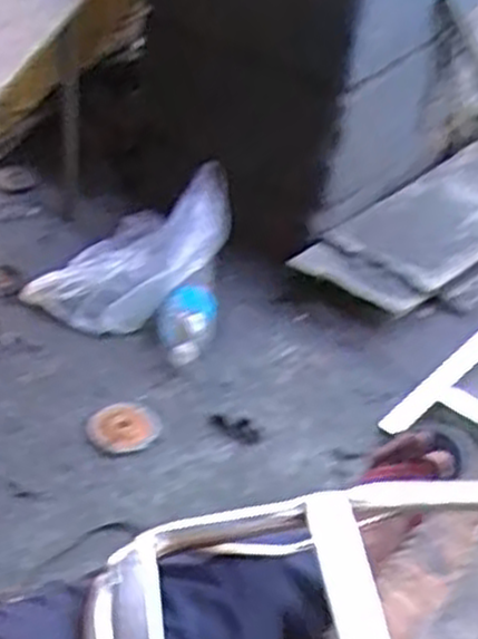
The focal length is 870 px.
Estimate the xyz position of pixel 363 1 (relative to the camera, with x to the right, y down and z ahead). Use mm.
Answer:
(157, -409, 1223)

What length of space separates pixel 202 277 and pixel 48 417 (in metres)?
0.361

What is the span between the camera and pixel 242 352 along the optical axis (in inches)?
54.89

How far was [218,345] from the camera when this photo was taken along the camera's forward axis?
1407mm

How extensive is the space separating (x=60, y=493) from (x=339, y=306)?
55.0 cm

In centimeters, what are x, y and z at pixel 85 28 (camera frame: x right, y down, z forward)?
(-27.4, -50.7, 157.5)

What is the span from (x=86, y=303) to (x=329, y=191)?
16.68 inches

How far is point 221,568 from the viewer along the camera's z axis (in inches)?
23.17

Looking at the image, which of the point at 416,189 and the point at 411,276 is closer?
the point at 411,276

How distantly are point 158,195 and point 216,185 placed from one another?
0.260 metres

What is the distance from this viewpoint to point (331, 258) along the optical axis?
143.6 cm

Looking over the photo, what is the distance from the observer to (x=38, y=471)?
3.839 feet

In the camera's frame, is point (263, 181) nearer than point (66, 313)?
No

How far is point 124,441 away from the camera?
1.207 meters

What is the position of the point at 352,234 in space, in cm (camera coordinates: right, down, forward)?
(17.8, -13.1, 145.4)

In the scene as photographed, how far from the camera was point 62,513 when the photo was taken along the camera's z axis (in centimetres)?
113.2

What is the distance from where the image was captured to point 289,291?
1.476 m

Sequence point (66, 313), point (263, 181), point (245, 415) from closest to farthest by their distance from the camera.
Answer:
point (245, 415), point (66, 313), point (263, 181)

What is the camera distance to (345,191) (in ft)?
4.770

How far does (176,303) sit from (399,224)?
39.9 centimetres

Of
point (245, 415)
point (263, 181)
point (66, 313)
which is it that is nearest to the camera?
point (245, 415)

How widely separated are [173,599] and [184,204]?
3.079 feet

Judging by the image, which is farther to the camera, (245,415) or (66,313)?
(66,313)
